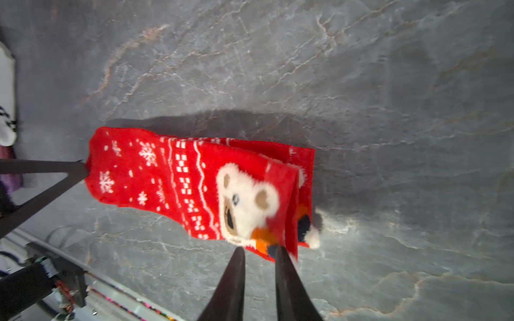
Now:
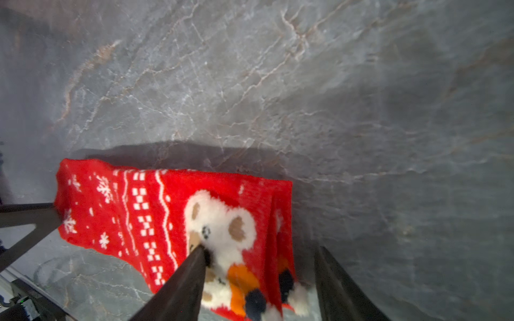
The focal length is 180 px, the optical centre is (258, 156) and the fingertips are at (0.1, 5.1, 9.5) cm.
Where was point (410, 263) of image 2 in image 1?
[396, 209]
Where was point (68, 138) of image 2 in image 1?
[104, 109]
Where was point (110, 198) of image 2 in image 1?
[152, 161]
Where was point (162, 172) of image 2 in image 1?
[199, 143]
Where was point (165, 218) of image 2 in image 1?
[200, 182]
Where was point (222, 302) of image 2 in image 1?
[249, 244]
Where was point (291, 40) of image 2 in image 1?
[323, 40]
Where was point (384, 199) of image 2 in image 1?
[382, 163]
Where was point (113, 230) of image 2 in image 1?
[152, 189]
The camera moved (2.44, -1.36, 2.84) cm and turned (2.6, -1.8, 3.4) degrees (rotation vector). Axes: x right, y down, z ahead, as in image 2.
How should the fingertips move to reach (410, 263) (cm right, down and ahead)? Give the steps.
In image 1: (396, 209)
Lens distortion: small
With the camera's turn undone = (396, 209) rotated by (-2.6, 1.8, -3.4) degrees = (411, 211)
Parallax in y = 211 − 263 = -52 px
Pixels from centre = 211 − 156 = 55 px
Depth = (focal length × move down − pixels from centre × move ahead) ÷ parallax = (180 × (-1.36) − 55 × 2.84) ÷ (-52) = (-244.8 − 156.2) ÷ (-52) = -401 ÷ (-52) = 7.7 cm
Right of the camera ≈ 6.5 cm
Down from the camera ≈ 4.3 cm
Offset = (right, down, depth) − fingertips = (6.5, 4.3, 7.7) − (0.1, 5.1, 9.5) = (6.4, -0.8, -1.8) cm
Between the fingers? no
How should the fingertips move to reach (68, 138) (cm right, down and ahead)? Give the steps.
In image 1: (104, 109)
Lens distortion: small
With the camera's turn undone = (104, 109) rotated by (-2.6, 1.8, -3.4) degrees = (113, 127)
Parallax in x = 113 − 68 = 45 px
Pixels from centre = 113 − 258 = -145 px
Depth = (focal length × move right − pixels from centre × move ahead) ÷ parallax = (180 × 2.44 − (-145) × 2.84) ÷ 45 = (439.2 − (-411.8)) ÷ 45 = 851 ÷ 45 = 18.9 cm
Right of the camera ≈ -19.9 cm
Down from the camera ≈ -1.7 cm
Offset = (right, down, depth) − fingertips = (-19.9, -1.7, 18.9) − (0.1, 5.1, 9.5) = (-20.0, -6.8, 9.4) cm
Between the fingers? no
